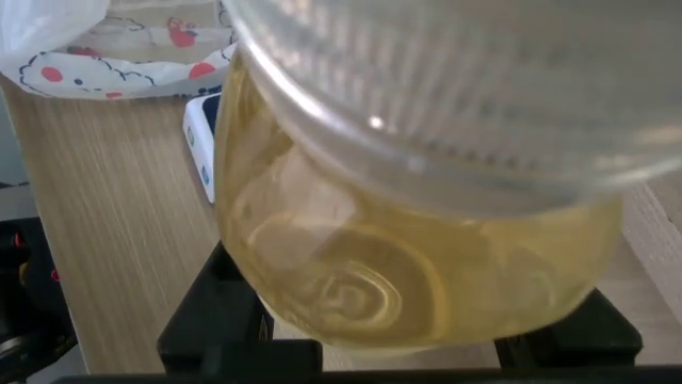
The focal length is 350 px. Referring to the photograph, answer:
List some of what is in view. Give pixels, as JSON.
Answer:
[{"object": "bottle", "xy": [405, 266]}]

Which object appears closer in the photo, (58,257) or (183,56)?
(58,257)

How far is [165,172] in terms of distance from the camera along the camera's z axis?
34.8cm

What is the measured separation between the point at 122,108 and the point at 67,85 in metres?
0.056

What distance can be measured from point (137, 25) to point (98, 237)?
0.245 meters

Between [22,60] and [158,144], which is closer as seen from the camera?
[22,60]

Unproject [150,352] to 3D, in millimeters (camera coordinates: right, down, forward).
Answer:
(-161, 136, 293)

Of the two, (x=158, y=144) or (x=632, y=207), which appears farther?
(x=158, y=144)

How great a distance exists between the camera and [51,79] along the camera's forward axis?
11.42 inches

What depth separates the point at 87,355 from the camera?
0.279m

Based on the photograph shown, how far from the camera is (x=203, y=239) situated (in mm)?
340

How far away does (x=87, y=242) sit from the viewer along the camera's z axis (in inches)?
11.94

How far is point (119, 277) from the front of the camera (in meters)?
0.304

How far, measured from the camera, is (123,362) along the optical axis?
28.5 centimetres

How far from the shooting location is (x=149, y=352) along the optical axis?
29.3 centimetres

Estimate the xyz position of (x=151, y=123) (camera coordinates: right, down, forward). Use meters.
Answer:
(-0.195, -0.071, 0.359)

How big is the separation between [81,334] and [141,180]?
14.0 cm

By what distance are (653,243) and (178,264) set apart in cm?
35.5
